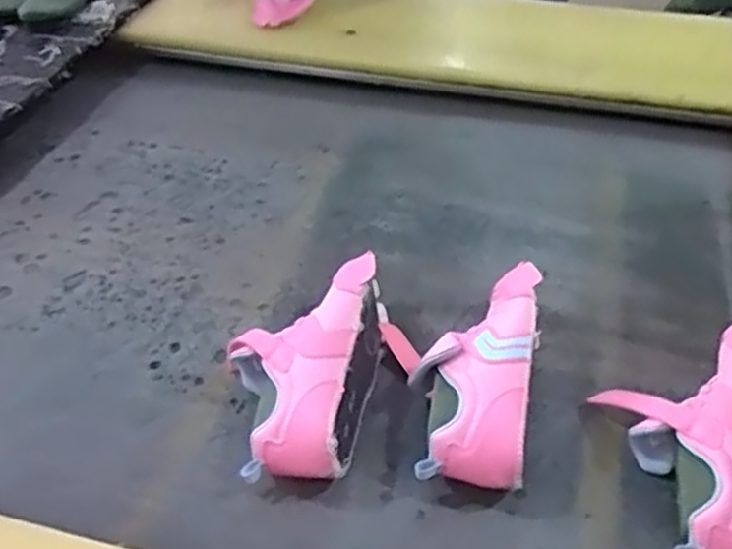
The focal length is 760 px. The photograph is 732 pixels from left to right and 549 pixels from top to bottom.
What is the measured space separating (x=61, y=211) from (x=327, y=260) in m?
0.333

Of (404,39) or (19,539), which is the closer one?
(19,539)

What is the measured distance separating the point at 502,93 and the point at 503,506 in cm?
65.9

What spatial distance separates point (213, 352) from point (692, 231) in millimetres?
552

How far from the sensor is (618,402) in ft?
2.137

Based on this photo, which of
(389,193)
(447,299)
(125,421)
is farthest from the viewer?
(389,193)

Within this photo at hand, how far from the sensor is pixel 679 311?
2.524 feet

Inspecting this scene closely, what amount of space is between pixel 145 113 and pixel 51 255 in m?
0.288

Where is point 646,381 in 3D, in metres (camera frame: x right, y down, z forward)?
(0.261, 0.099, 0.708)

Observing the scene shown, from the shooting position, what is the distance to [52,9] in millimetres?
1126

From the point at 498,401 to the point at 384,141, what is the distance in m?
0.499

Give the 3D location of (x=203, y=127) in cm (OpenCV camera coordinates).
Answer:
(-22.1, -19.9, 103.2)

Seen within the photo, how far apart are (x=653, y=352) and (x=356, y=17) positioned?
2.262ft

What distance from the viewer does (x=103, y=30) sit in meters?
1.118

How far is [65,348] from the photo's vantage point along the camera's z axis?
0.744 m

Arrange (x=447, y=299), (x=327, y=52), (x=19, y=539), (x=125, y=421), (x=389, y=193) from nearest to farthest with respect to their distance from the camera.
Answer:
(x=19, y=539)
(x=125, y=421)
(x=447, y=299)
(x=389, y=193)
(x=327, y=52)

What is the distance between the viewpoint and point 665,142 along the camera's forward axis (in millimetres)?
1004

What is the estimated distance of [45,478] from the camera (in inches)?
25.25

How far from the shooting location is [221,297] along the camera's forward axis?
796 mm

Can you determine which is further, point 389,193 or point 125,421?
point 389,193

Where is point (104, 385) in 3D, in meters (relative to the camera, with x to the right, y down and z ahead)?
(-0.245, 0.104, 0.715)

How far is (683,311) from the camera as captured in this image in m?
0.770

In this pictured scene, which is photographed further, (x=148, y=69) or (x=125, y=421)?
(x=148, y=69)
